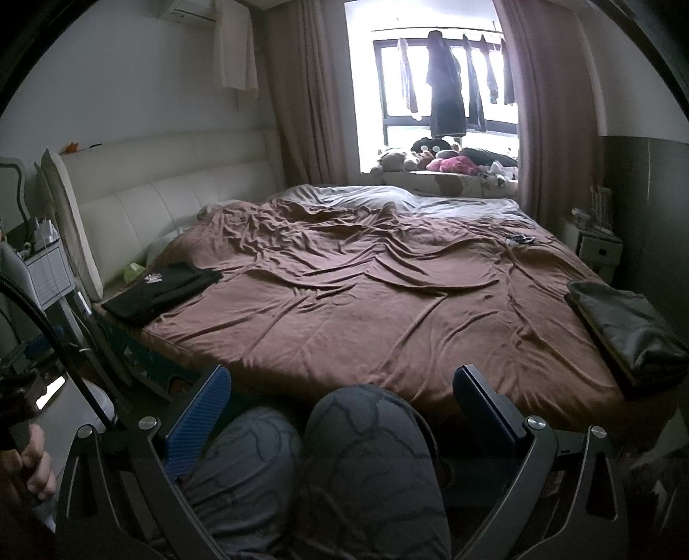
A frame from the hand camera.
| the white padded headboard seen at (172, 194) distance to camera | 113 centimetres. |
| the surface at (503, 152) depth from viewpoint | 174 centimetres. |
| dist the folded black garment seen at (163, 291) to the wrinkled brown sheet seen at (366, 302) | 55 centimetres. |
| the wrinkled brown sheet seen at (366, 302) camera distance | 59 centimetres. |
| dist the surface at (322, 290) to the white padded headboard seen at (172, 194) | 105 centimetres. |
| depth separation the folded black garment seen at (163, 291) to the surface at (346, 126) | 113 centimetres. |
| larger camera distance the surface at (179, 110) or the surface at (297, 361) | The surface at (179, 110). |
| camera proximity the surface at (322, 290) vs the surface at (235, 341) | The surface at (235, 341). |
